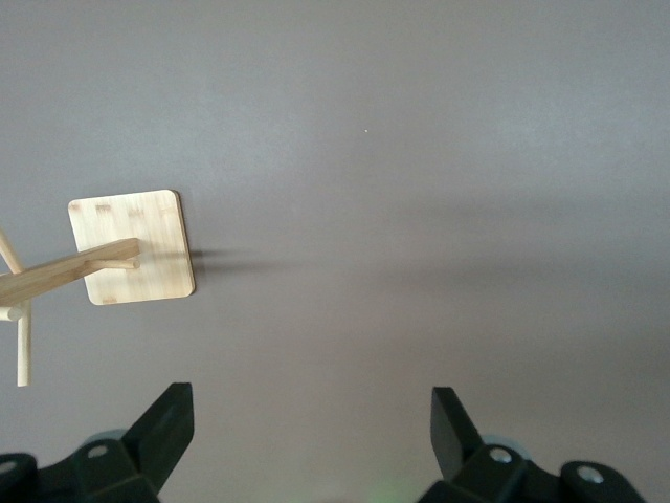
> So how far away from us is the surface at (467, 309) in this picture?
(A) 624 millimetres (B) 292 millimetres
(A)
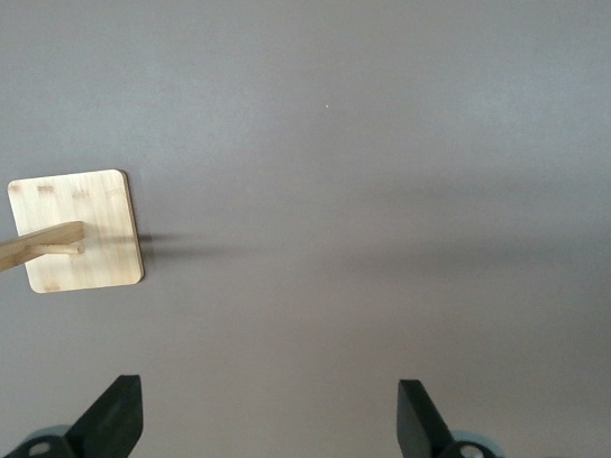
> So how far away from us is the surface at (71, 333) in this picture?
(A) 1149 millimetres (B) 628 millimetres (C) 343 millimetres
(B)
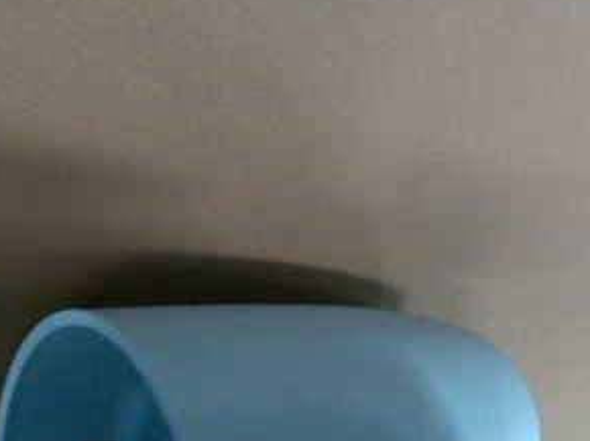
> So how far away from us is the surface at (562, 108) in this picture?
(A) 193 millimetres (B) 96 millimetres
(A)
